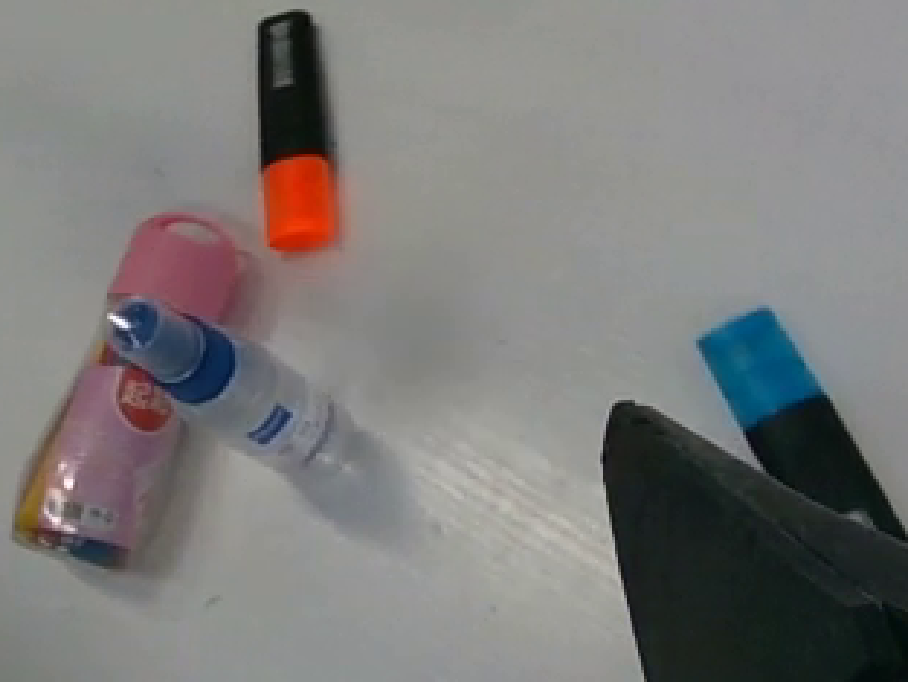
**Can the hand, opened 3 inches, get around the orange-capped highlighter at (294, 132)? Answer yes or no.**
Yes.

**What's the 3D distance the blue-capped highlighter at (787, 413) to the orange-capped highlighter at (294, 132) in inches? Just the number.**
8.1

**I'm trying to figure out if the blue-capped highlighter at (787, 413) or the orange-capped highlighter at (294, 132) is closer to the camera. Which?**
blue-capped highlighter

